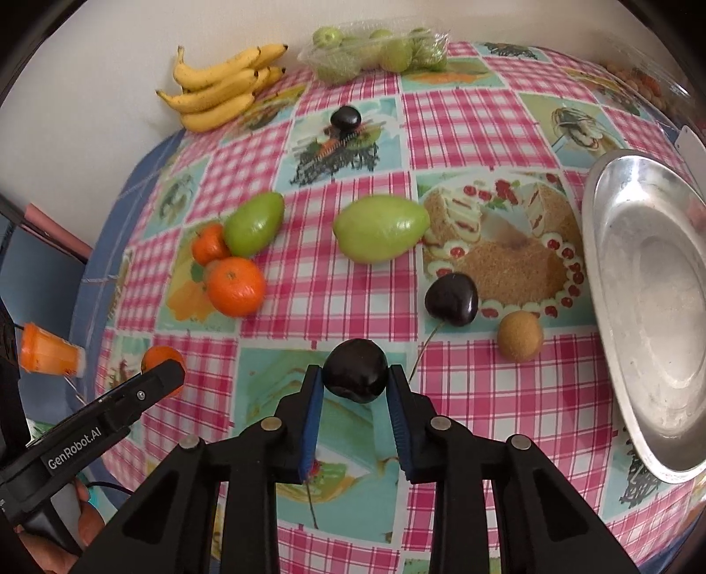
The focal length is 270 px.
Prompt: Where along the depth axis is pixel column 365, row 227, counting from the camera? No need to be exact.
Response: Its depth is about 0.14 meters.

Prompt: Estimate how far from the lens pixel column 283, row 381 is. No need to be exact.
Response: Looks like 0.16 meters.

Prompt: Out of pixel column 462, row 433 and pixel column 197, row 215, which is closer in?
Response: Pixel column 462, row 433 is the nearer one.

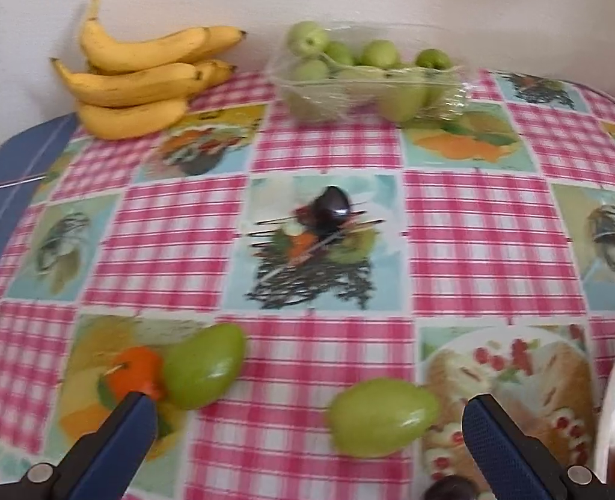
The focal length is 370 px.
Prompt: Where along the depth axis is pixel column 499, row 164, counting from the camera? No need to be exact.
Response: Its depth is about 0.28 meters.

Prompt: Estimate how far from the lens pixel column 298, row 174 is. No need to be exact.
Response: Looks like 0.30 meters.

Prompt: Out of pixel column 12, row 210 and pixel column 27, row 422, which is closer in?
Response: Pixel column 27, row 422 is the nearer one.

